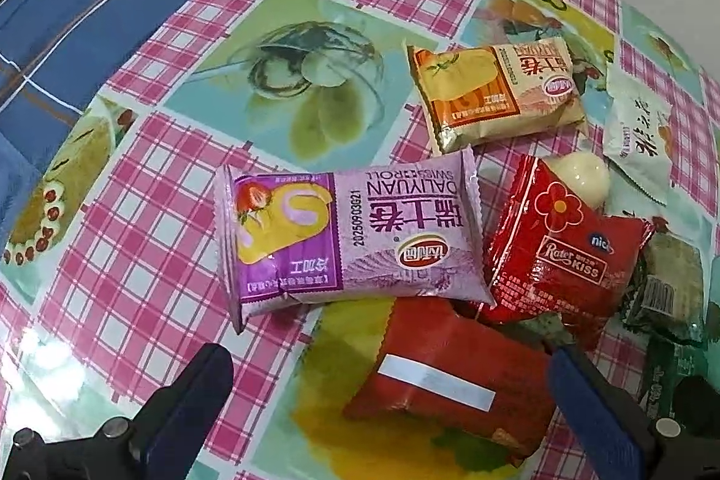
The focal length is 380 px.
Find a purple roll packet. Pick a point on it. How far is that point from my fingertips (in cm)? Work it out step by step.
Where the fingertips would meet: pixel (387, 338), depth ~ 13.1 cm
Purple roll packet: pixel (354, 236), depth ~ 12.6 cm
Forward = object depth - fingertip depth = 12.6 - 13.1 = -0.5 cm
Right of the fingertips ~ -1.1 cm
Down from the fingertips ~ -3.6 cm
Distance = sqrt(forward**2 + right**2 + down**2) = sqrt((-0.5)**2 + (-1.1)**2 + (-3.6)**2) = 3.8 cm
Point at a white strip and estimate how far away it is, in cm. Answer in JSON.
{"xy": [450, 382], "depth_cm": 12.7}
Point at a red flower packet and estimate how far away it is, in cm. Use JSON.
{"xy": [562, 254], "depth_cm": 13.3}
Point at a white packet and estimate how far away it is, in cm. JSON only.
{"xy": [636, 132], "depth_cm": 19.2}
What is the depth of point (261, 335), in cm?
14.4
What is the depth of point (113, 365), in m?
0.12
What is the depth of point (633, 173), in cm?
19.4
